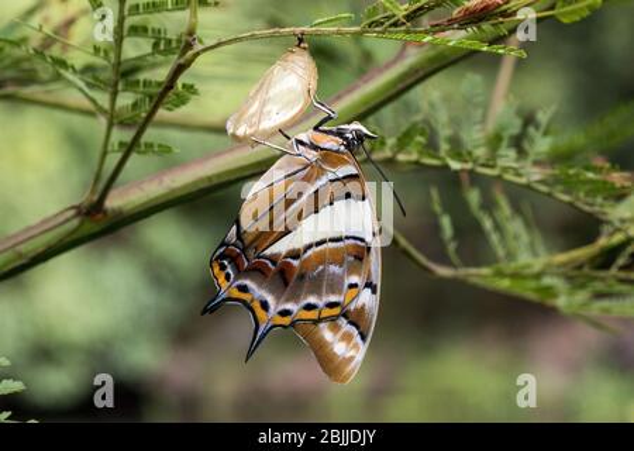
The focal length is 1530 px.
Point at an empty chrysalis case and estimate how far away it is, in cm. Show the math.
Pixel: (276, 97)
Opposite edges: (238, 140), (312, 57)
Size in the image = √((312 - 238)² + (140 - 57)²) = 111 px
Physical size ≈ 1.7 cm
Distance = focal length · physical size / size in the image = 1530 · 1.7 / 111 = 23.4 cm
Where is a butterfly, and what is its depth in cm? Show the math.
Pixel: (307, 248)
Opposite edges: (313, 99), (327, 375)
Size in the image = √((327 - 313)² + (375 - 99)²) = 276 px
Physical size ≈ 4.8 cm
Distance = focal length · physical size / size in the image = 1530 · 4.8 / 276 = 26.6 cm
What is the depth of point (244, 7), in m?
0.38
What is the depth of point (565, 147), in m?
0.34
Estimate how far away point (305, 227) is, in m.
0.27
